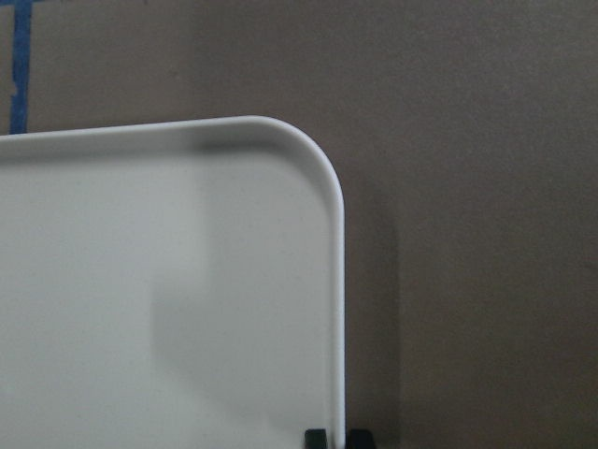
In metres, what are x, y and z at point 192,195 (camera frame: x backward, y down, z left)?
(-0.174, -0.011, 0.043)

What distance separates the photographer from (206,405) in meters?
0.166

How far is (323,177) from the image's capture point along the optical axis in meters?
0.161

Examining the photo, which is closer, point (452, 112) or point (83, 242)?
point (452, 112)

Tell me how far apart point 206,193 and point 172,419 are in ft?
0.294

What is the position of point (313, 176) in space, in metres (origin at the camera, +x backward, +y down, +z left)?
(-0.164, -0.018, -0.005)

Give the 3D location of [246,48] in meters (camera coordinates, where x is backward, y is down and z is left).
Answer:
(-0.178, -0.072, 0.022)

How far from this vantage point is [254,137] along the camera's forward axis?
0.549 ft

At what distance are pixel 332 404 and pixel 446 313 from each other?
0.053m

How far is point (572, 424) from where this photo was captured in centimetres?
14.3

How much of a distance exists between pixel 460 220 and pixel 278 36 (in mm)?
101

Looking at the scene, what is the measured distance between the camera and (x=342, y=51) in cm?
16.7

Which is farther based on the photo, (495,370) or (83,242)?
(83,242)

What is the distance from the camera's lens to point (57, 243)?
0.610 feet

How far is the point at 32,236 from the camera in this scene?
18.9 cm

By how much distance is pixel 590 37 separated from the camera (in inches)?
5.64

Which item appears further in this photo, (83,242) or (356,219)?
(83,242)

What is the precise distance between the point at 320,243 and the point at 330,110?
0.052m

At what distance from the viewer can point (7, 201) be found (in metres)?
0.193

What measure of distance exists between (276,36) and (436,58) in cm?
6.4

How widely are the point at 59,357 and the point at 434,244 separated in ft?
0.522
